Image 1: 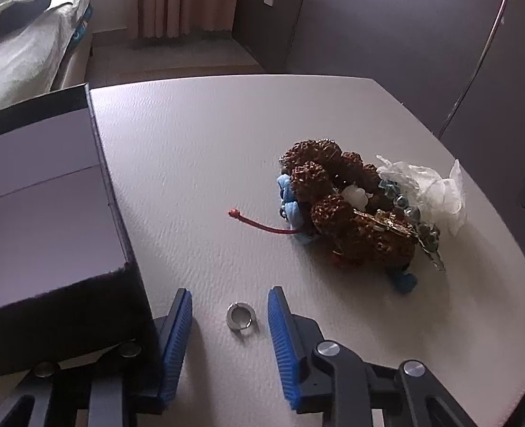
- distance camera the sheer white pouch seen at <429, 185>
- 16.0 cm
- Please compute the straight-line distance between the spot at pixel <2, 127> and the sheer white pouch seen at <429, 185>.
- 24.7 cm
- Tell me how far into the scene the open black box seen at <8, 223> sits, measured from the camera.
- 11.7 cm
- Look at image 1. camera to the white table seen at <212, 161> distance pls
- 18.1 cm
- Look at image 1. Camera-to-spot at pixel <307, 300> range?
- 13.4 cm
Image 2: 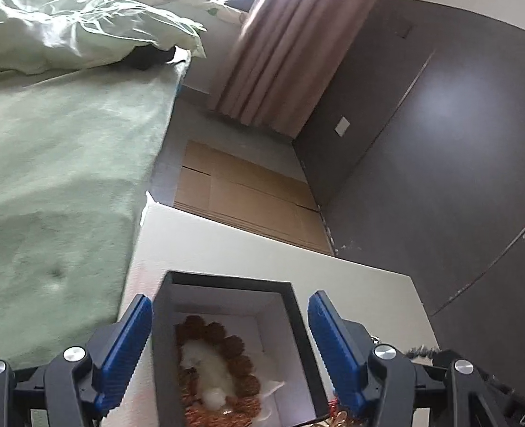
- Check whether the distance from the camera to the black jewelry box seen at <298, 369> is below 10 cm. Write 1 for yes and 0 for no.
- 0
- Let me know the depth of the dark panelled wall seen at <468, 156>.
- 71.6 cm
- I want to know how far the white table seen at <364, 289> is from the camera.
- 37.6 cm
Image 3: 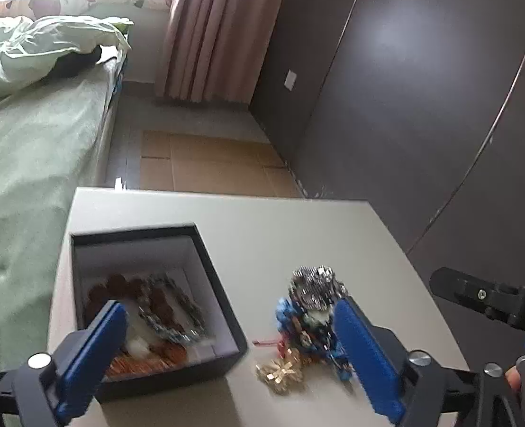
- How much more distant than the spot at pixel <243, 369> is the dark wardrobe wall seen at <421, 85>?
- 48.6 cm
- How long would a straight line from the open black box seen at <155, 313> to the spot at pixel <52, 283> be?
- 10.5 cm
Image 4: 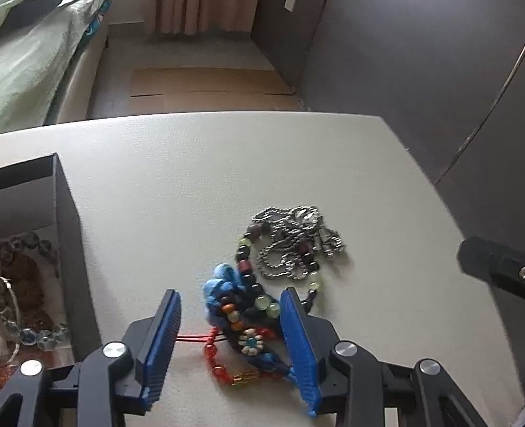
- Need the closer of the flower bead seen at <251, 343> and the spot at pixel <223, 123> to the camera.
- The flower bead seen at <251, 343>
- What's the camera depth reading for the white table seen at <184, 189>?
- 19.7 cm
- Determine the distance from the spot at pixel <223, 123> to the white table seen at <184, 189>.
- 8.5 cm
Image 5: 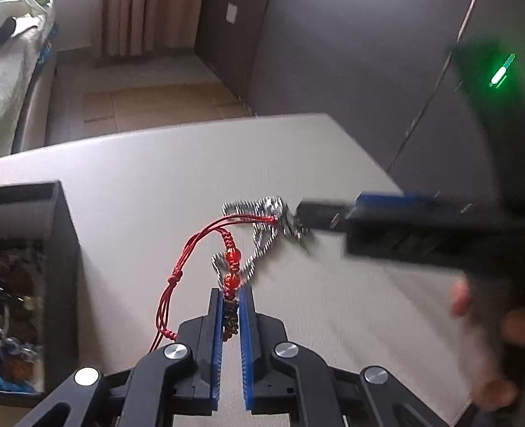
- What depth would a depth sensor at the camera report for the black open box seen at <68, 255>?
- 13.3 cm
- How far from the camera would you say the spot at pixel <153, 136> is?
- 25.5 cm
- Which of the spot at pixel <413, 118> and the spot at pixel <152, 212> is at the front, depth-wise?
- The spot at pixel <152, 212>
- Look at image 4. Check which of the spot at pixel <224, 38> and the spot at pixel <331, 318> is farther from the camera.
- The spot at pixel <224, 38>
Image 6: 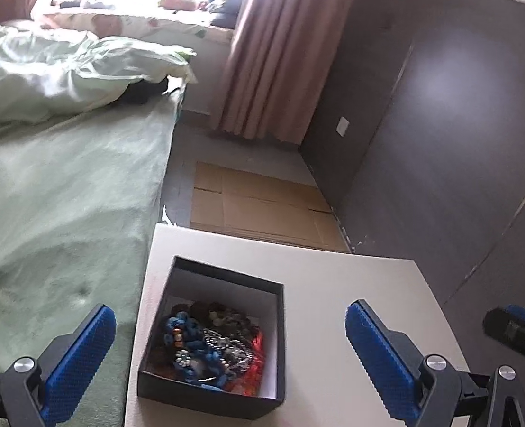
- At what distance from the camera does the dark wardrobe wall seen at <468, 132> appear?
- 69.6 cm
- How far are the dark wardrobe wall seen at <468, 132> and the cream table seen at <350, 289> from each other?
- 69.8 cm
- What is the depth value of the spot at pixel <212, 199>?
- 119.8 cm
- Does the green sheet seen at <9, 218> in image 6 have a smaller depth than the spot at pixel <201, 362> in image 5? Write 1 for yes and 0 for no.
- 0
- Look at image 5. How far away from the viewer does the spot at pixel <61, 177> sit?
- 19.5 cm
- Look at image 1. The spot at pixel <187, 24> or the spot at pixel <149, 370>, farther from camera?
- The spot at pixel <187, 24>
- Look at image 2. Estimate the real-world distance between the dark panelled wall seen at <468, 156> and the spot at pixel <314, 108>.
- 112.4 cm
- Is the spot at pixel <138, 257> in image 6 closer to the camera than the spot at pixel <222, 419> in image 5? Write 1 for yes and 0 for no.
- 0
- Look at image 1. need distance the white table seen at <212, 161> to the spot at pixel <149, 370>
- 13.6 cm
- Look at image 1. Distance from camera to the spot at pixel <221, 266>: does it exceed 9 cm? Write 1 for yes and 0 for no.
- 1
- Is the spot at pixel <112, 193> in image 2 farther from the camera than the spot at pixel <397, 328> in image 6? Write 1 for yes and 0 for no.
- 0
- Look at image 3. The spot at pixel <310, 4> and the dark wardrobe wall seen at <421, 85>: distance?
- 81.1 cm
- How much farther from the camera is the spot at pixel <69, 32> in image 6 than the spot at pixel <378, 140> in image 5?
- 12.8 cm
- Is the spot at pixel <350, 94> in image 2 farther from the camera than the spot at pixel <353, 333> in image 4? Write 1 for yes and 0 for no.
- 1
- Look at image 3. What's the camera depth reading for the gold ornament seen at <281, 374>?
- 21.4 cm
